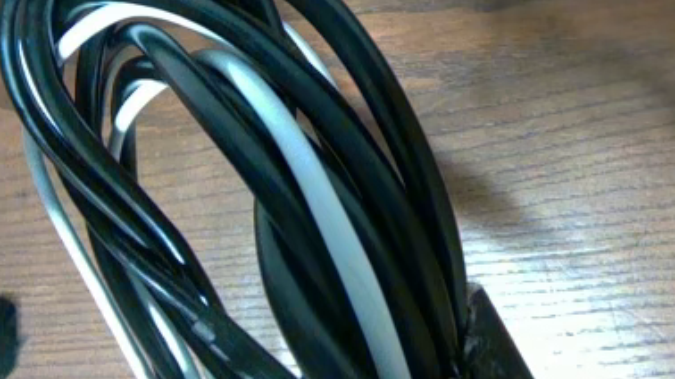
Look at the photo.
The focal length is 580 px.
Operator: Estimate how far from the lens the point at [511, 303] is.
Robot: about 18.1 cm
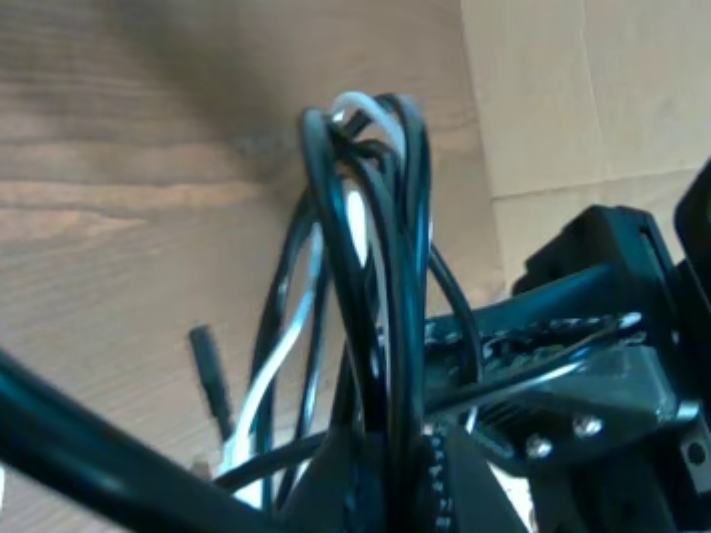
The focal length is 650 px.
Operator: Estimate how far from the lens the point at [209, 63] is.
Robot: about 46.5 cm
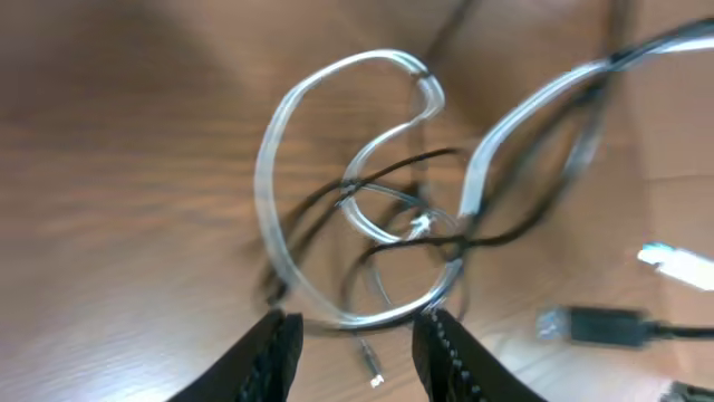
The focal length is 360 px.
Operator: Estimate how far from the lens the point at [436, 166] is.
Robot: about 37.6 cm
